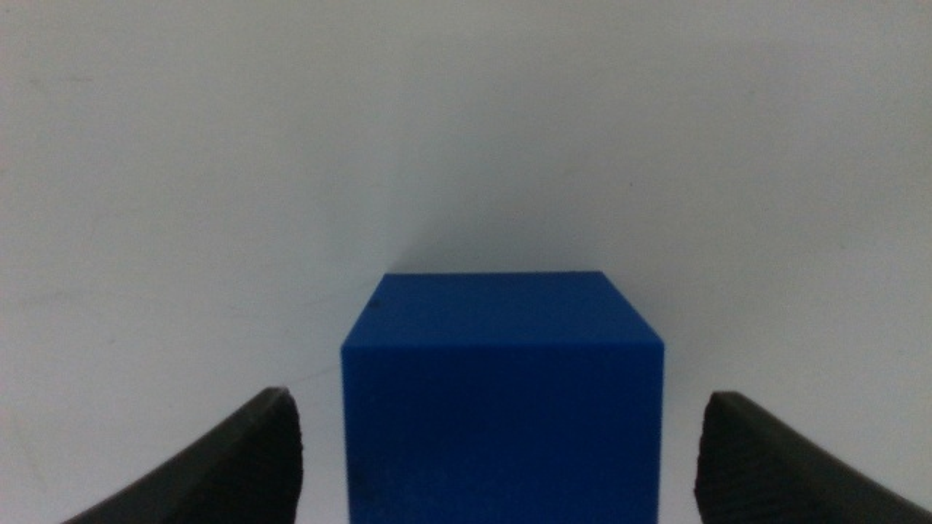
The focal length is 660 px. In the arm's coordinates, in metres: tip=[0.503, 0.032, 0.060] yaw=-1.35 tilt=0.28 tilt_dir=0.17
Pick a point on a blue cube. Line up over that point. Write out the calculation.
Blue cube: at (503, 408)
Where the gripper would land: (496, 443)
Error right in the image ≈ 0.000 m
Error up in the image ≈ 0.009 m
Image right, in the arm's axes = (cos(yaw), sin(yaw)) = (cos(-1.35), sin(-1.35)) = (0.219, -0.976)
Image up, in the arm's axes = (-sin(yaw), cos(yaw)) = (0.976, 0.219)
Move = error right · image right + error up · image up = 0.000 · (0.219, -0.976) + 0.009 · (0.976, 0.219) = (0.009, 0.002) m
Goal = tip + move = (0.503, 0.032) + (0.009, 0.002) = (0.512, 0.034) m
Length of the move = √(0.009² + 0.002²) = 0.009 m
Lined up to begin with (within 0.02 m)? 0.009 < 0.02, so yes
